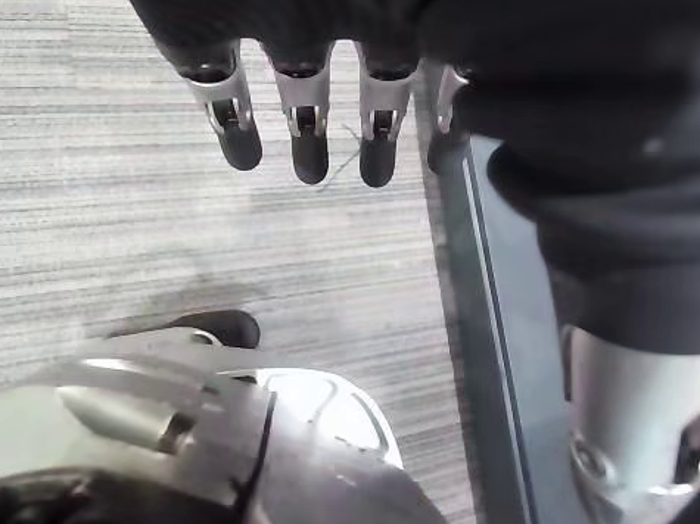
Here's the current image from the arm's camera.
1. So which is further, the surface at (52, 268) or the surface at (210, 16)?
surface at (52, 268)
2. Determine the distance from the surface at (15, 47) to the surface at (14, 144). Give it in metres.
0.100
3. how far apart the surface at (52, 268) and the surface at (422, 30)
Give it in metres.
0.497
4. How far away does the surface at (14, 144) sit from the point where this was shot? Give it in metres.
0.463
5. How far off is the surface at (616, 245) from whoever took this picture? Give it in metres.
0.063
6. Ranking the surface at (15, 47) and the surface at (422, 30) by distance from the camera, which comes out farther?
surface at (15, 47)
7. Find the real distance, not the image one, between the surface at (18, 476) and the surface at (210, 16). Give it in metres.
0.092
